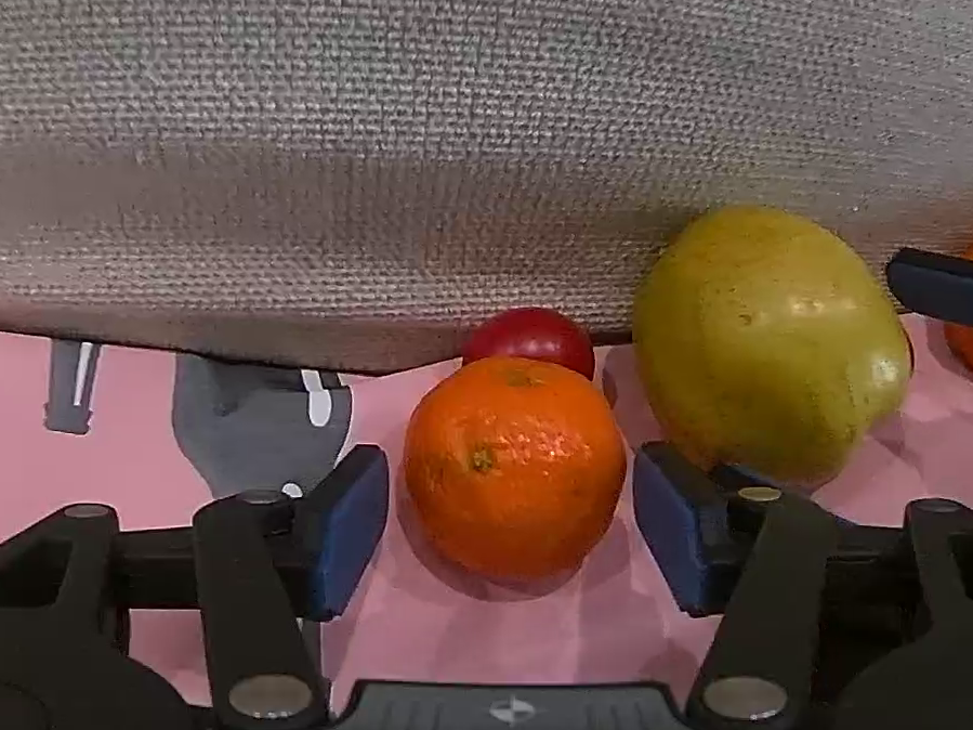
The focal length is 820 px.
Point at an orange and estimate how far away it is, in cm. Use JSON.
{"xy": [515, 457], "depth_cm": 13.7}
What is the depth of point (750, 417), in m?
0.17
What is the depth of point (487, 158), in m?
0.17
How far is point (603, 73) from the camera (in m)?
0.17
